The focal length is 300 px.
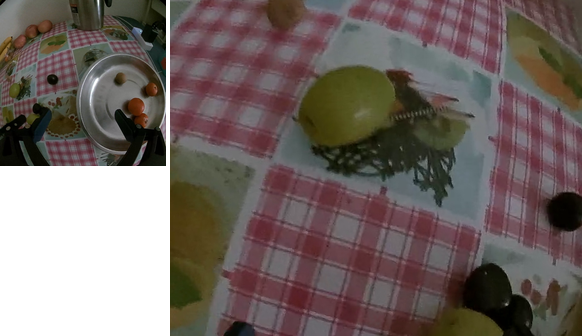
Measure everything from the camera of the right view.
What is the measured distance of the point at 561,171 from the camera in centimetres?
19.5

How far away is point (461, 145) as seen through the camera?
0.592 feet

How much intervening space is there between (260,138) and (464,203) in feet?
0.39

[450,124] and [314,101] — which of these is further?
[450,124]

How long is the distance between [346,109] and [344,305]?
0.304 feet

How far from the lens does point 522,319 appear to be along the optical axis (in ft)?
0.42

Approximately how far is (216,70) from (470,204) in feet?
0.58

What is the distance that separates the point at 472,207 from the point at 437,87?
8.3 cm

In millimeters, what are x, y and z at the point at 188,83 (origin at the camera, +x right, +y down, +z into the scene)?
(-117, -61, 160)

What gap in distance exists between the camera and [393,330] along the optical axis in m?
0.13

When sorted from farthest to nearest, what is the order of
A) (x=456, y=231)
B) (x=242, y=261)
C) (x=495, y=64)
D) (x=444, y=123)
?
1. (x=495, y=64)
2. (x=444, y=123)
3. (x=456, y=231)
4. (x=242, y=261)

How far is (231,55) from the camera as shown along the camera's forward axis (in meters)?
0.17

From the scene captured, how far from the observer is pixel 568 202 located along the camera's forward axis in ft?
0.53

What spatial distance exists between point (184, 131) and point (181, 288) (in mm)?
88

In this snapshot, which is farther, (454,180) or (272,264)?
(454,180)

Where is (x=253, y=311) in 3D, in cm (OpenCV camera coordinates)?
(-5.9, 6.5, 12.2)

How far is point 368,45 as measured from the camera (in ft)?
0.64

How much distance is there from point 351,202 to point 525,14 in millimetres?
281

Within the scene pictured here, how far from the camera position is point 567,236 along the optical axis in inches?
6.95

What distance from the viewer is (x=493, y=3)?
25.5 cm

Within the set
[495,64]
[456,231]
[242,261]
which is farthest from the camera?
[495,64]

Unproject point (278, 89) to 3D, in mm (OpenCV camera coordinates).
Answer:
(-58, -49, 170)

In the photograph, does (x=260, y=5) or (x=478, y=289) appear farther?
(x=260, y=5)
